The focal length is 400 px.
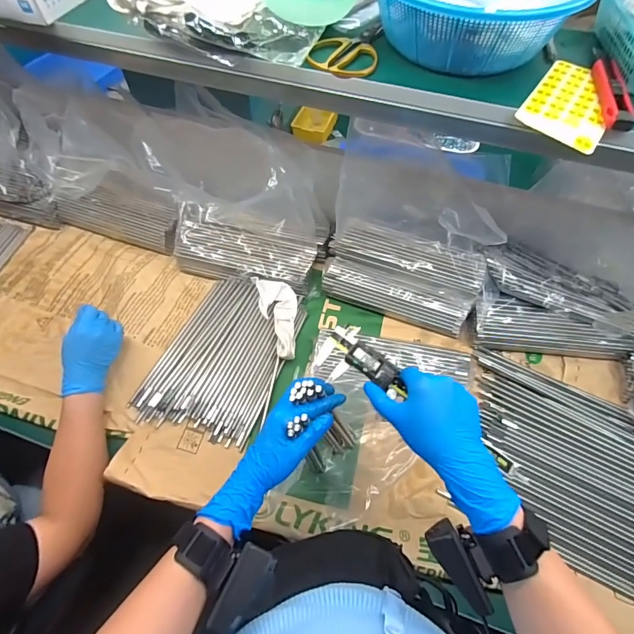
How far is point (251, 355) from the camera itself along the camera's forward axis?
73.8 centimetres

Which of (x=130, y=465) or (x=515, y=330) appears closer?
(x=130, y=465)

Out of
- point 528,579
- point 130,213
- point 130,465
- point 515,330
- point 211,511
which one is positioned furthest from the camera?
point 130,213

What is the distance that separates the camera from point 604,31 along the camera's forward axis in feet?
1.625

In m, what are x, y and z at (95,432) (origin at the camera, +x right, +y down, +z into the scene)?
(-0.356, 0.183, 0.677)

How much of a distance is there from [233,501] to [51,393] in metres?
0.526

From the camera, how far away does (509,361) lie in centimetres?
73.7

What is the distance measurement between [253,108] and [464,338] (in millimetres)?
691

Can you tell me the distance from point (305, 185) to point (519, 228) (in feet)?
1.318

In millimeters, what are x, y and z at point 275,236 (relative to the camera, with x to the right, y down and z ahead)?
(-83, -164, 798)

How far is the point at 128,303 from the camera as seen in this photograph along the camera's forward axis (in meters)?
0.816

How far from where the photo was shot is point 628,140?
1.365 ft

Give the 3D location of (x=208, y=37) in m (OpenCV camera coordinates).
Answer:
(-0.134, -0.347, 0.476)

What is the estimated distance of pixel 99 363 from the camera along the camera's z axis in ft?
2.244

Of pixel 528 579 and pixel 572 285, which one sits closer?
pixel 528 579

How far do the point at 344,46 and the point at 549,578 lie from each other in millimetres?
607

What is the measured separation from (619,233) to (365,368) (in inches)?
19.12

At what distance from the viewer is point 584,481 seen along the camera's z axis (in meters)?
0.622

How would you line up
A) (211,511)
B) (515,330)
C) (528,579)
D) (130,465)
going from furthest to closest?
1. (515,330)
2. (130,465)
3. (211,511)
4. (528,579)

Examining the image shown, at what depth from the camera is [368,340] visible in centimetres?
74.4

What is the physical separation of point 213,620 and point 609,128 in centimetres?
63.0

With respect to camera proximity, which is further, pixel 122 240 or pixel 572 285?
pixel 122 240

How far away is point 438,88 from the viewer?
0.500m
